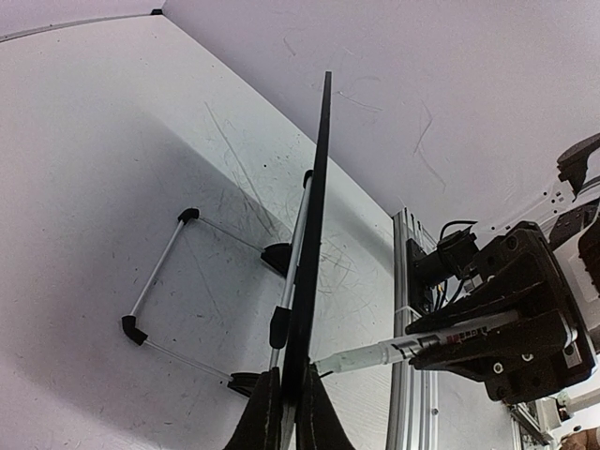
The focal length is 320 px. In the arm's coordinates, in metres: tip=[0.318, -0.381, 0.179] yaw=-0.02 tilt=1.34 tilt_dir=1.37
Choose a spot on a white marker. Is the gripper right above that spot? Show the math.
White marker: pixel (398, 349)
Where the gripper would land: (146, 425)
Offset right in the picture ≈ 0.043 m
Offset up in the picture ≈ 0.016 m
Picture right, in the arm's axes = (cos(yaw), sin(yaw)) = (cos(-0.02), sin(-0.02)) = (1.000, -0.020)
Picture up, in the arm's axes = (-sin(yaw), cos(yaw)) = (0.020, 1.000)
Move = offset right × picture right + offset up × picture up = 0.043 × (1.000, -0.020) + 0.016 × (0.020, 1.000) = (0.043, 0.015) m
Target = tip + move = (0.318, -0.381) + (0.043, 0.015) = (0.361, -0.366) m
Length of the move = √(0.043² + 0.015²) = 0.046 m
Lined up (within 0.02 m)? 0.046 ≥ 0.02, so no
